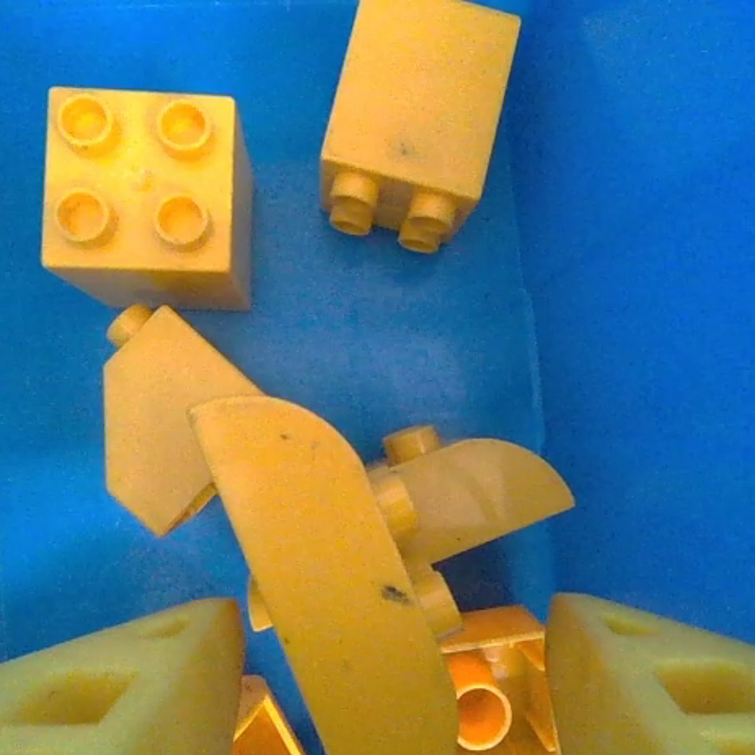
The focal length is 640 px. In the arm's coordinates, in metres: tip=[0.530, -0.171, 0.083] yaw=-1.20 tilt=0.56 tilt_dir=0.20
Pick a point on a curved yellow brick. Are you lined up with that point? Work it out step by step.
Curved yellow brick: at (326, 555)
Spot straight below the gripper: (392, 632)
Offset right in the picture ≈ -0.009 m
Offset up in the picture ≈ 0.012 m
Picture right, in the arm's axes = (cos(yaw), sin(yaw)) = (cos(-1.20), sin(-1.20)) = (0.362, -0.932)
Picture up, in the arm's axes = (-sin(yaw), cos(yaw)) = (0.932, 0.362)
Move = offset right · picture right + offset up · picture up = -0.009 · (0.362, -0.932) + 0.012 · (0.932, 0.362) = (0.008, 0.013) m
New position = tip + move = (0.530, -0.171) + (0.008, 0.013) = (0.538, -0.158) m
Length of the move = √(0.008² + 0.013²) = 0.015 m
Lined up (within 0.02 m)? 0.015 < 0.02, so yes
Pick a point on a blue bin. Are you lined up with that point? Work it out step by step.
Blue bin: at (669, 326)
Spot straight below the gripper: (392, 632)
Offset right in the picture ≈ 0.042 m
Offset up in the picture ≈ 0.045 m
Picture right, in the arm's axes = (cos(yaw), sin(yaw)) = (cos(-1.20), sin(-1.20)) = (0.362, -0.932)
Picture up, in the arm's axes = (-sin(yaw), cos(yaw)) = (0.932, 0.362)
Move = offset right · picture right + offset up · picture up = 0.042 · (0.362, -0.932) + 0.045 · (0.932, 0.362) = (0.057, -0.023) m
New position = tip + move = (0.530, -0.171) + (0.057, -0.023) = (0.587, -0.194) m
Length of the move = √(0.057² + (-0.023)²) = 0.061 m
Lined up (within 0.02 m)? 0.061 ≥ 0.02, so no
